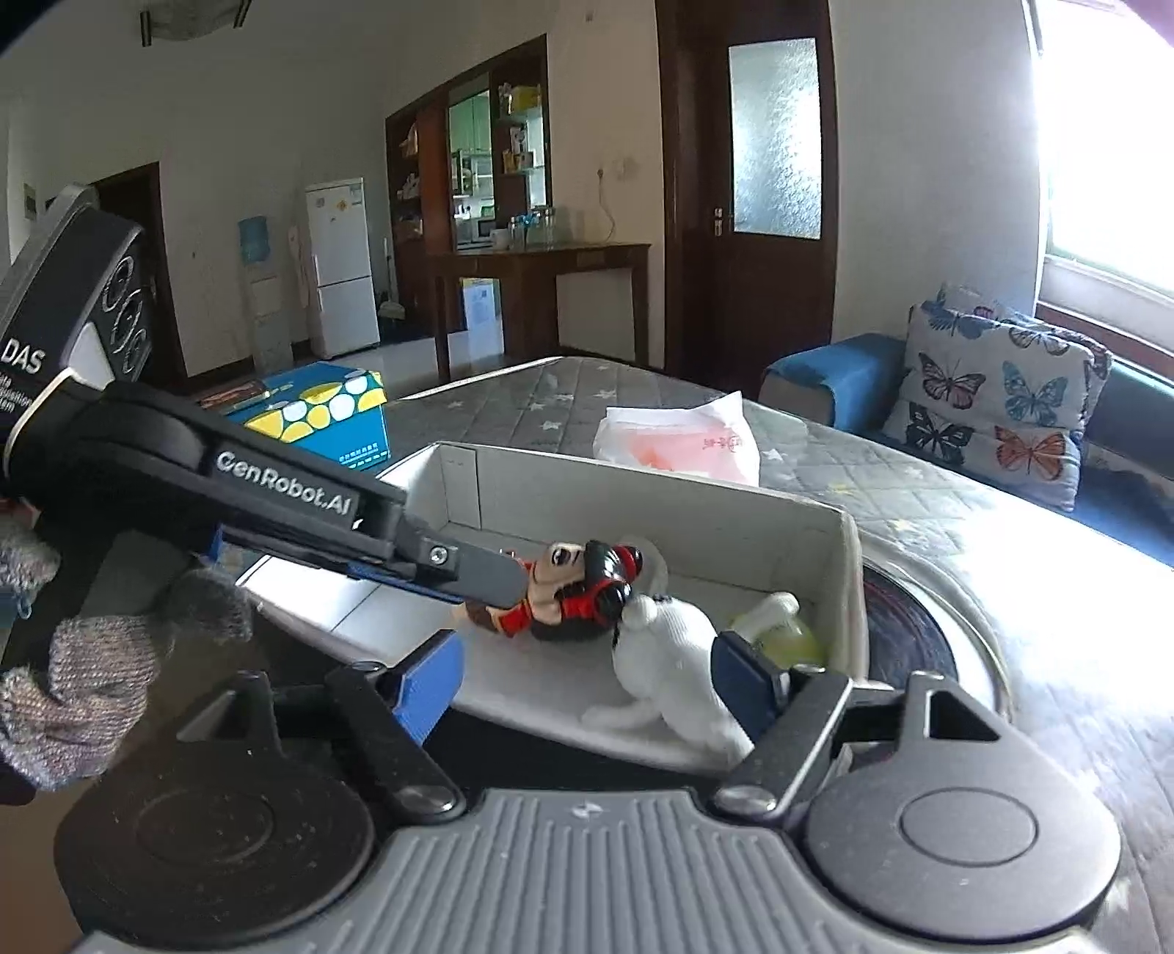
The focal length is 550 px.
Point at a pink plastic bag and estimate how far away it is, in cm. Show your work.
Position in the image: (703, 442)
Edge pixels: (606, 416), (754, 440)
Apparent size = sqrt((754 - 606)**2 + (440 - 416)**2) = 150 px
Actual size ~ 11.9 cm
Depth = focal length * actual size / apparent size = 550 * 11.9 / 150 = 43.6 cm
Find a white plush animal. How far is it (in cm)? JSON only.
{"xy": [666, 637], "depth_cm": 23.0}
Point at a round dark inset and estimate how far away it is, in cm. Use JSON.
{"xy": [202, 846], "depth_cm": 4.0}
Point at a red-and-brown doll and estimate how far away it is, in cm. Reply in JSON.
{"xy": [580, 588], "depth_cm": 26.5}
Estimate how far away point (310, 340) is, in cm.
406.8
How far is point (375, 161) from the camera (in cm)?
387.6
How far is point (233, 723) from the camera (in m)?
0.07
